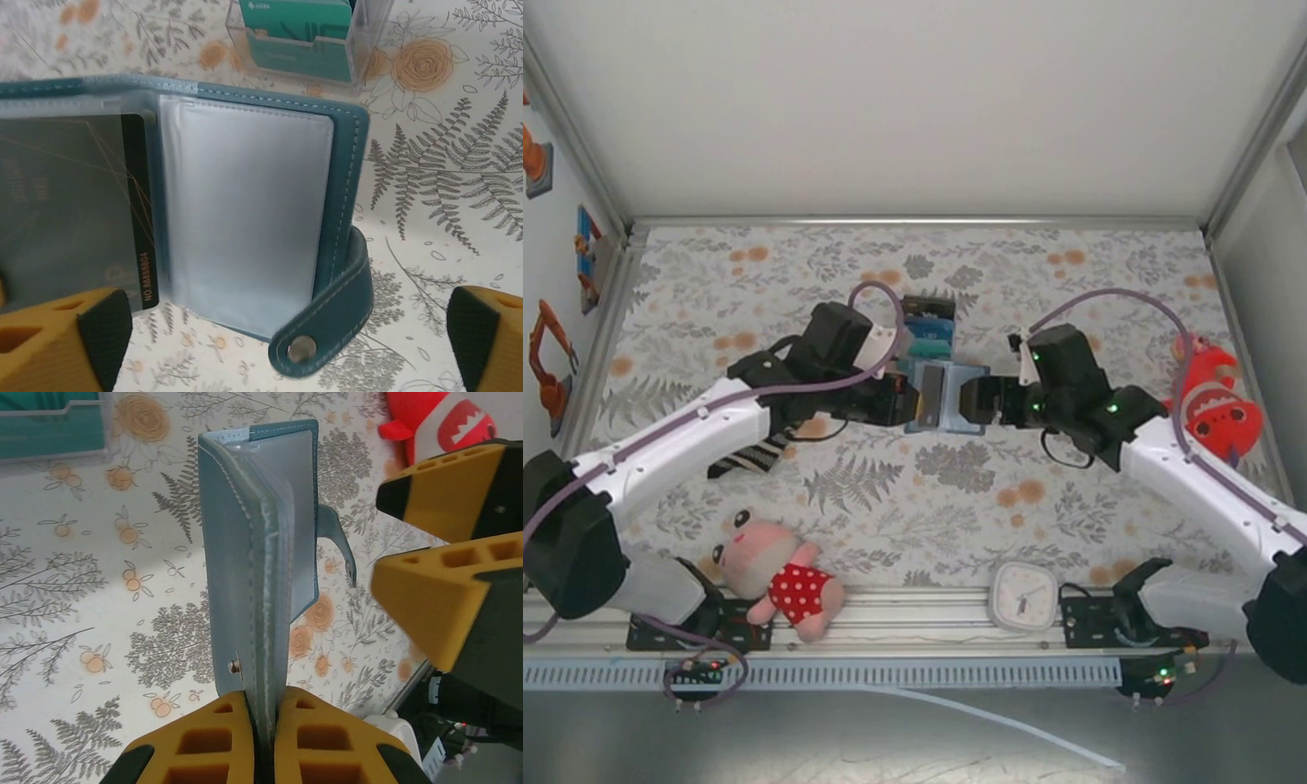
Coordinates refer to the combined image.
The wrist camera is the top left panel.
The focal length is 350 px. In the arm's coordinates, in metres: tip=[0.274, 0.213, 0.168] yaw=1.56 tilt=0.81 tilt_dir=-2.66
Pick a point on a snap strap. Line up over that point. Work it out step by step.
Snap strap: pixel (332, 320)
Spot straight below the gripper: (310, 299)
Error right in the image ≈ 0.005 m
Error up in the image ≈ -0.006 m
Image right, in the arm's axes = (cos(yaw), sin(yaw)) = (cos(1.56), sin(1.56)) = (0.011, 1.000)
Image up, in the arm's axes = (-sin(yaw), cos(yaw)) = (-1.000, 0.011)
Move = error right × image right + error up × image up = 0.005 × (0.011, 1.000) + (-0.006) × (-1.000, 0.011) = (0.006, 0.005) m
Target = tip + move = (0.274, 0.213) + (0.006, 0.005) = (0.280, 0.218) m
Length of the move = √(0.006² + 0.005²) = 0.008 m
Lined up to begin with (within 0.02 m)? 0.008 < 0.02, so yes
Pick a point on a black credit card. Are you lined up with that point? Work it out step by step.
Black credit card: pixel (135, 212)
Spot straight below the gripper: (310, 299)
Error right in the image ≈ -0.062 m
Error up in the image ≈ 0.029 m
Image right, in the arm's axes = (cos(yaw), sin(yaw)) = (cos(1.56), sin(1.56)) = (0.011, 1.000)
Image up, in the arm's axes = (-sin(yaw), cos(yaw)) = (-1.000, 0.011)
Move = error right × image right + error up × image up = -0.062 × (0.011, 1.000) + 0.029 × (-1.000, 0.011) = (-0.030, -0.062) m
Target = tip + move = (0.274, 0.213) + (-0.030, -0.062) = (0.244, 0.151) m
Length of the move = √((-0.030)² + (-0.062)²) = 0.069 m
Lined up (within 0.02 m)? 0.069 ≥ 0.02, so no
